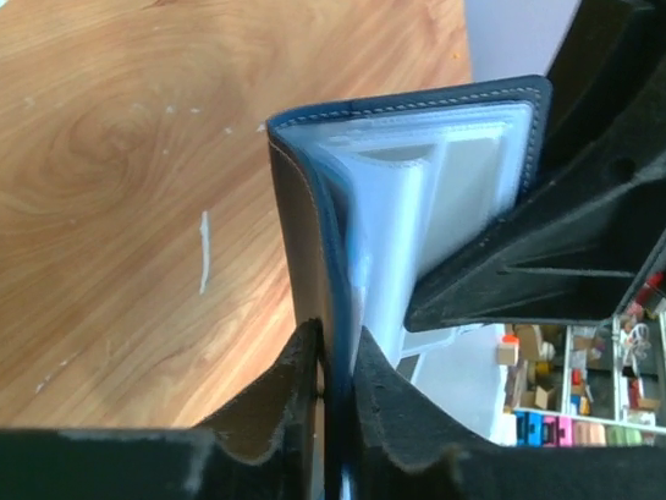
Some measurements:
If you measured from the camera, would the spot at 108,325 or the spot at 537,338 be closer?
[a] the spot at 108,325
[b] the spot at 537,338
[a] the spot at 108,325

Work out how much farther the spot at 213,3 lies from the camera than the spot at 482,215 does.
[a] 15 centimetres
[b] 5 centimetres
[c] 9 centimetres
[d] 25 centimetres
[b] 5 centimetres

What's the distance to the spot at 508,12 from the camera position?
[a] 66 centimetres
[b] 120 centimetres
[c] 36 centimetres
[a] 66 centimetres

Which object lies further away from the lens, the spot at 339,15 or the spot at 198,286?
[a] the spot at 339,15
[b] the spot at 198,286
[a] the spot at 339,15

